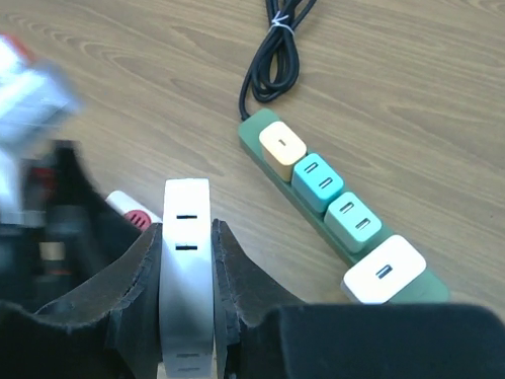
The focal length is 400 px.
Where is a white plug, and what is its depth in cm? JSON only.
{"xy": [396, 262], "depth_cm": 28.5}
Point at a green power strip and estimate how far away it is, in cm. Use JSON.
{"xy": [427, 288], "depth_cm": 32.8}
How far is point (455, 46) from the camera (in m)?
0.438
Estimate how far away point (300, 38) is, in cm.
48.7
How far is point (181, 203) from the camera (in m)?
0.140
